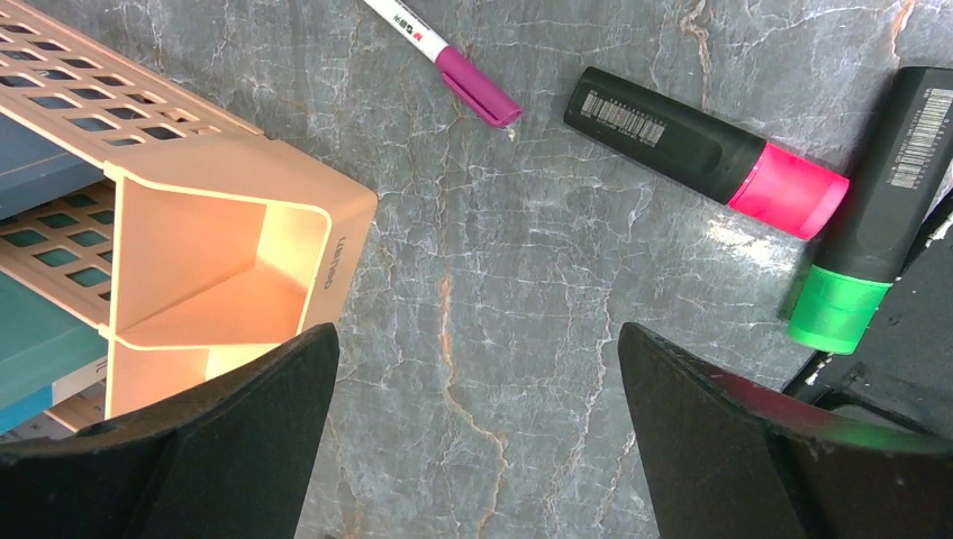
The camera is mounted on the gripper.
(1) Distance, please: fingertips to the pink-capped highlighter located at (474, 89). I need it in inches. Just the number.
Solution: 4.4
